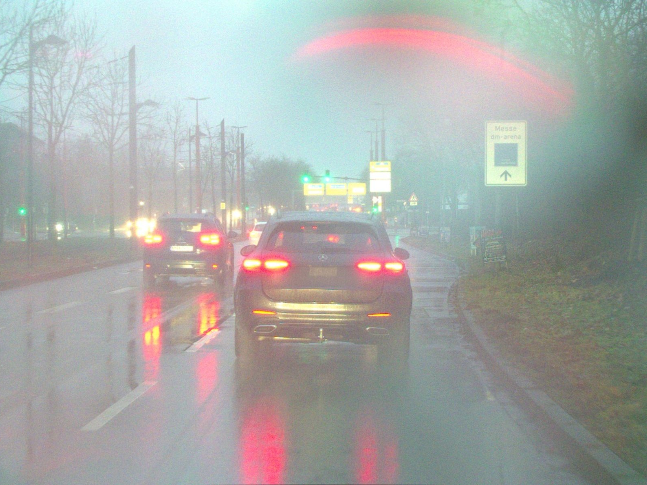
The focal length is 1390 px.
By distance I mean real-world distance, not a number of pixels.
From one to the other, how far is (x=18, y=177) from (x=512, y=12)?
14.0m

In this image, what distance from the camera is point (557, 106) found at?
35.9 metres

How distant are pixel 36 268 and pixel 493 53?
510 inches

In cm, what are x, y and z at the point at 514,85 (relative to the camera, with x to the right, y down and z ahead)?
(495, -407, 3601)

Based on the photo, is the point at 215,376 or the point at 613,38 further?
the point at 613,38

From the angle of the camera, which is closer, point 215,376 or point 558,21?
point 215,376

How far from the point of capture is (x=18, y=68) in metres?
32.0

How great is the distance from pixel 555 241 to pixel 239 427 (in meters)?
23.6

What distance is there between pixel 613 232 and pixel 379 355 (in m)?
23.3

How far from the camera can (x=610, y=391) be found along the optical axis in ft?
37.2

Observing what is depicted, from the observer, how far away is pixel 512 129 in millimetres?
36196

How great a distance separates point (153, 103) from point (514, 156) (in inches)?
730

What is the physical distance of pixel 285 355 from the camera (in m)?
13.6

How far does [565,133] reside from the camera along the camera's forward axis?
35.9 metres

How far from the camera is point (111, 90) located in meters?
41.5

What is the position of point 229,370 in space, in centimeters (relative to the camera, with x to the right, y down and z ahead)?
(-92, 125, 1358)

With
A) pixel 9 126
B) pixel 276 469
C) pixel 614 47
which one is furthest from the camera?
pixel 614 47

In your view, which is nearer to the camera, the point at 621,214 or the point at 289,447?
the point at 289,447

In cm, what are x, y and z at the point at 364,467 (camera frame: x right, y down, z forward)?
(40, 218, 1353)

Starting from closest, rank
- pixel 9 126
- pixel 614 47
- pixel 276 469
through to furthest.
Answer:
pixel 276 469, pixel 9 126, pixel 614 47

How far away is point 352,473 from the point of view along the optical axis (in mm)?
13574

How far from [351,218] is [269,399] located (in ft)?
6.39

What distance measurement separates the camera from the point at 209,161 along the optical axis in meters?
13.6
